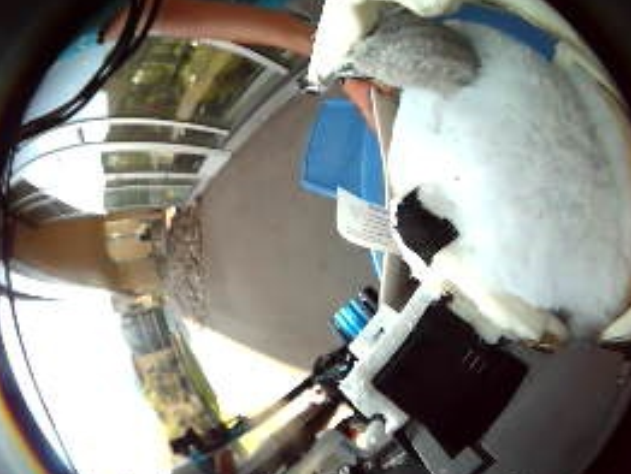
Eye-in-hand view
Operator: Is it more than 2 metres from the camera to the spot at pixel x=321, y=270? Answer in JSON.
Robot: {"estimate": false}
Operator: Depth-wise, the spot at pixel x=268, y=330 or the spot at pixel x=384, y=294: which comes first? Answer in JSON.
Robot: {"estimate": "spot at pixel x=384, y=294"}
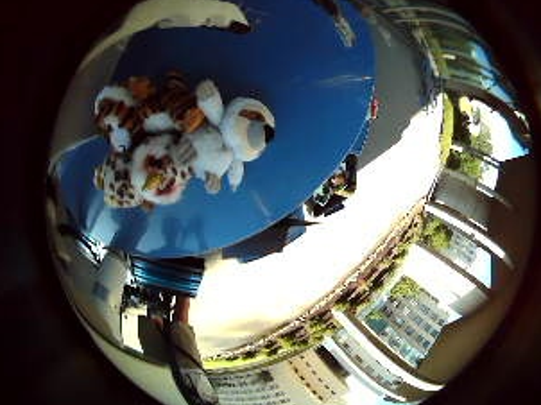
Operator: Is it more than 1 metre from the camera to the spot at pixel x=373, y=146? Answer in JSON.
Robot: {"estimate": true}
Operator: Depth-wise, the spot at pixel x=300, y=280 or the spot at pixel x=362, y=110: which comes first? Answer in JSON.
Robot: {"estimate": "spot at pixel x=362, y=110"}
